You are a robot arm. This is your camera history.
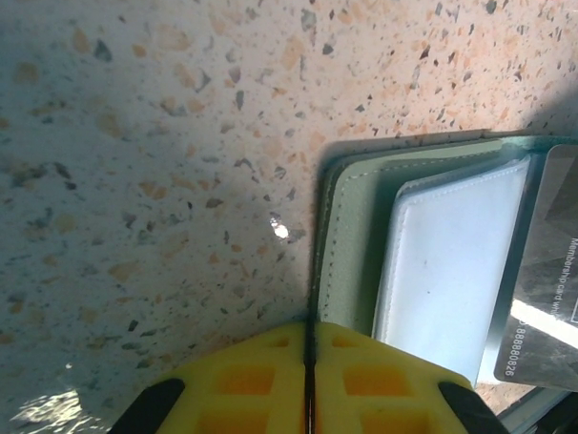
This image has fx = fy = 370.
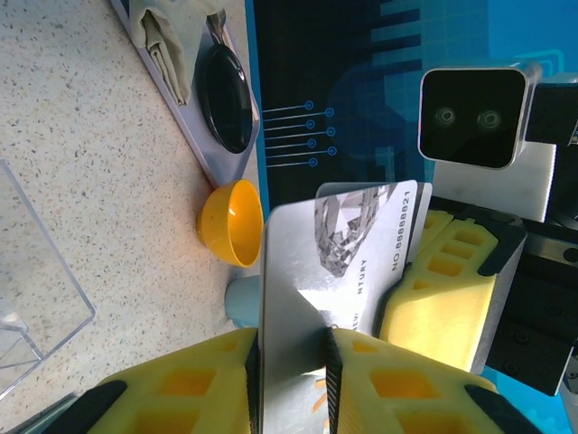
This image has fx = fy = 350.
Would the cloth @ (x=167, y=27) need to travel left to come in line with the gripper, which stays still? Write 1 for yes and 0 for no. 0
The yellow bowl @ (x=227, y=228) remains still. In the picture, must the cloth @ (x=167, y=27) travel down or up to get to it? Down.
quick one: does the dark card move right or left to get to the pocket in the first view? Left.
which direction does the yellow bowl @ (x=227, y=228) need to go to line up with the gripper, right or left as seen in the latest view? Right.
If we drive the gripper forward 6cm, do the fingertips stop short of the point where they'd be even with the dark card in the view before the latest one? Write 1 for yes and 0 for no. 0
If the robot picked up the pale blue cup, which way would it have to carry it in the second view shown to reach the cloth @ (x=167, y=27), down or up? Up.
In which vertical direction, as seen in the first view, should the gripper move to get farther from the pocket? Down.
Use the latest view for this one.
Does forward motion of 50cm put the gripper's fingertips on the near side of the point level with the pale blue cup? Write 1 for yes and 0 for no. 0
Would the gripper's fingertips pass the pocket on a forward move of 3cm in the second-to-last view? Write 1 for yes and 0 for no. 1
